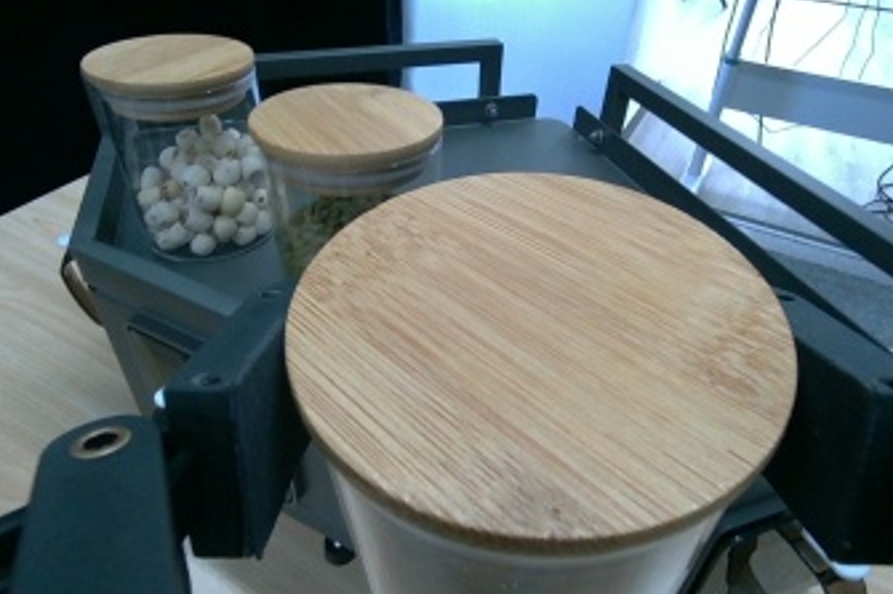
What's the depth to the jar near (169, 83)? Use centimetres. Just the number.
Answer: 22.0
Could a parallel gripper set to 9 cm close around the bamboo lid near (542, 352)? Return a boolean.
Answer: True
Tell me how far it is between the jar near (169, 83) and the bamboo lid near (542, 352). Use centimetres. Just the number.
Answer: 21.7
